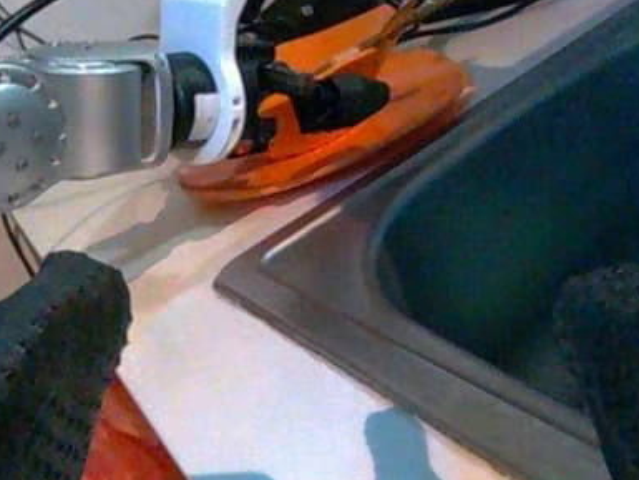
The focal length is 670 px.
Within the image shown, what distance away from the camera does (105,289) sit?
9.1cm

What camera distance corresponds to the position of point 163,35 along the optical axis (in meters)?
0.347

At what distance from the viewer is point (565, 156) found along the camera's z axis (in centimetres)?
42.3

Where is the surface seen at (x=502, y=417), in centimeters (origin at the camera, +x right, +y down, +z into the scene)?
(5.3, 5.2, 19.7)

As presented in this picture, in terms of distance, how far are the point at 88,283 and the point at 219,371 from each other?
0.207 meters

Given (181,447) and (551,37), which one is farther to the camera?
(551,37)

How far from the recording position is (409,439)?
204 mm

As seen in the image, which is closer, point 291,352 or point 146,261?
point 291,352

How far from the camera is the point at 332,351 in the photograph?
0.860 ft

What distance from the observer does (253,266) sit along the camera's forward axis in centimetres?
35.4

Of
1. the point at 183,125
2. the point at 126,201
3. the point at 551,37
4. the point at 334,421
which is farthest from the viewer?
the point at 126,201

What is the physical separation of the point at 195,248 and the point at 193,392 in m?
0.158

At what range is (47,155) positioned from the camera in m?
0.278

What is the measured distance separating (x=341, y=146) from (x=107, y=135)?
16.3 centimetres

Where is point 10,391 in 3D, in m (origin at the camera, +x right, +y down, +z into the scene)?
(-0.032, 0.015, 0.067)

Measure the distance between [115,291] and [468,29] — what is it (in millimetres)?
574

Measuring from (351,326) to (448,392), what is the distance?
68 millimetres

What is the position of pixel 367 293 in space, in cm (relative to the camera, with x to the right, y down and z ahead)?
(2.1, 2.3, 29.7)

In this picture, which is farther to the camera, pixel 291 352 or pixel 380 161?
pixel 380 161

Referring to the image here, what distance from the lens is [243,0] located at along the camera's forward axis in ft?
1.119

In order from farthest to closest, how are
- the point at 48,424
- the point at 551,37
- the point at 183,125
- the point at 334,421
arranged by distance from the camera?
the point at 551,37 → the point at 183,125 → the point at 334,421 → the point at 48,424

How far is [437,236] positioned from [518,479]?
0.695 ft

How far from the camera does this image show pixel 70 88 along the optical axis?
0.275m
